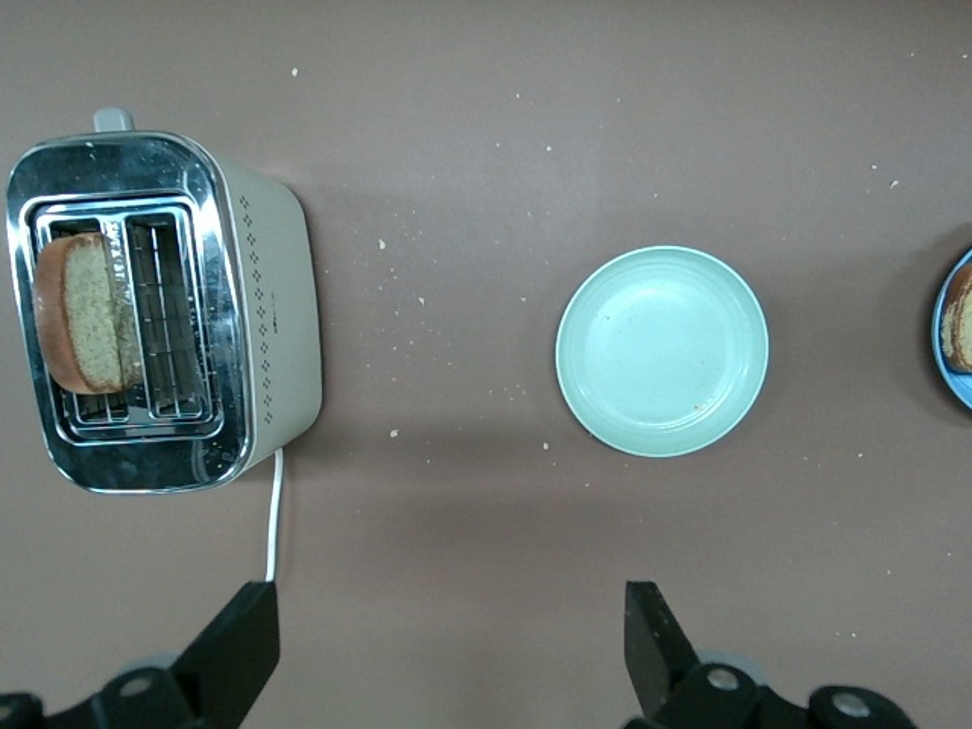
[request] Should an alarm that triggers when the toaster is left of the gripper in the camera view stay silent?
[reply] No.
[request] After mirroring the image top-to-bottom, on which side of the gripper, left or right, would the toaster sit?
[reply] Left.
